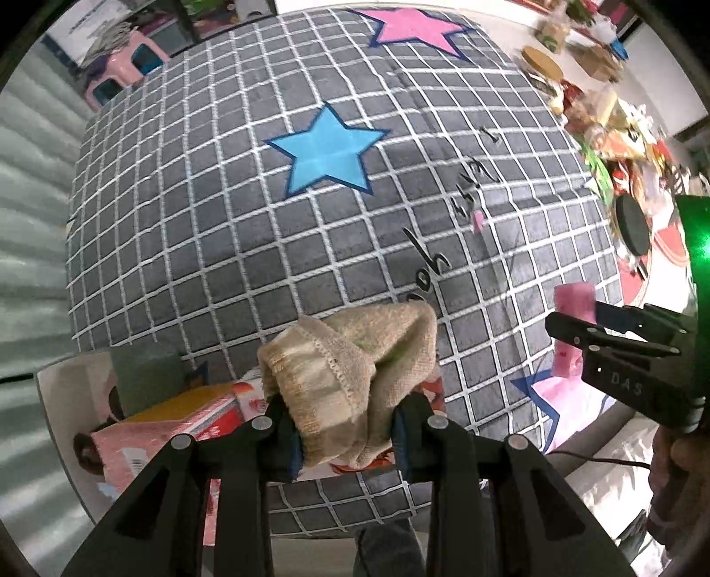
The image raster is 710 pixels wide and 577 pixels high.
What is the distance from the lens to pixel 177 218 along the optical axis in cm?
24.9

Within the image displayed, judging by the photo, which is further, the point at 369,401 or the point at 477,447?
the point at 369,401

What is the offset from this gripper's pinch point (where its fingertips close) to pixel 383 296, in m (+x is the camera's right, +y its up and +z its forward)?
(0.032, 0.039, 0.117)

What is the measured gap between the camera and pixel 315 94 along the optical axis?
256mm

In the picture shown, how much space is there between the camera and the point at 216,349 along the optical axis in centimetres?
24.3

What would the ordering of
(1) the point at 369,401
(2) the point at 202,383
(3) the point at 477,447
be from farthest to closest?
(2) the point at 202,383
(1) the point at 369,401
(3) the point at 477,447

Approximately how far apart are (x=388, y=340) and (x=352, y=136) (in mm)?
249

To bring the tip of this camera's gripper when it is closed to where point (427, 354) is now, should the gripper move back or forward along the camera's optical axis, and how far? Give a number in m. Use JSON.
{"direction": "back", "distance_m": 0.034}

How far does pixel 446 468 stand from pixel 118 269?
14.64 inches

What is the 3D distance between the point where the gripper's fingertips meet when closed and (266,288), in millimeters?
147

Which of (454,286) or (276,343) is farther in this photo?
(454,286)

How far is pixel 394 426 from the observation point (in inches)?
3.40

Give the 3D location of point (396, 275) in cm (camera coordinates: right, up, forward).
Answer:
(4.4, 2.4, 24.8)

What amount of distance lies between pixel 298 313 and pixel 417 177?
0.591 ft

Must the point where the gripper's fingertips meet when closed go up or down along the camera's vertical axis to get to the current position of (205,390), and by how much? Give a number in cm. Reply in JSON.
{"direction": "down", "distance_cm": 4.5}

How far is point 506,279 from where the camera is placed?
249 millimetres

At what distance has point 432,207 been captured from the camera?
0.824ft

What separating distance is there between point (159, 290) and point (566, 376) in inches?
15.14

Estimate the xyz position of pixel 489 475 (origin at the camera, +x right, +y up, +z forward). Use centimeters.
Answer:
(4.2, -5.2, 6.1)

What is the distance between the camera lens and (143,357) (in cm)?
18.2

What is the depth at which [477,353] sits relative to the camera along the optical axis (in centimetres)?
24.5

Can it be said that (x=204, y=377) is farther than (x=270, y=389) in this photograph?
Yes

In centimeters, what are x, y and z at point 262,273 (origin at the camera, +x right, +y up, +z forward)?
(-8.2, 2.7, 24.7)

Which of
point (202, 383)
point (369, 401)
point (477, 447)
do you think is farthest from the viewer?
point (202, 383)

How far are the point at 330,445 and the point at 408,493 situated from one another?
221mm

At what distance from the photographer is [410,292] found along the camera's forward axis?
0.812ft

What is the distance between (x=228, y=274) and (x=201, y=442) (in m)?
0.20
